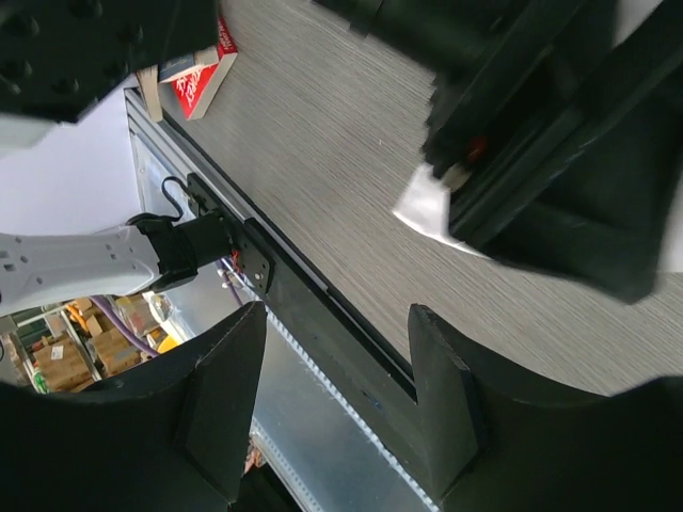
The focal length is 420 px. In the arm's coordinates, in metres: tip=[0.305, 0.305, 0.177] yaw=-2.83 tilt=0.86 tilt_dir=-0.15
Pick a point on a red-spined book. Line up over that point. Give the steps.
Red-spined book: pixel (195, 90)
Where the gripper would land: (534, 192)
Offset right in the image ≈ -0.372 m
Offset up in the image ≈ 0.017 m
Image right, in the arm's axes = (cos(yaw), sin(yaw)) = (cos(-2.83), sin(-2.83)) = (-0.952, -0.307)
Image up, in the arm's axes = (-sin(yaw), cos(yaw)) = (0.307, -0.952)
Move = offset right * image right + offset up * image up = -0.372 * (-0.952, -0.307) + 0.017 * (0.307, -0.952) = (0.359, 0.098) m
Target = tip + move = (0.305, 0.305) + (0.359, 0.098) = (0.664, 0.403) m
Distance to move = sqrt(0.359^2 + 0.098^2) = 0.372 m
Lined up to begin with (within 0.02 m)? 0.372 >= 0.02, so no
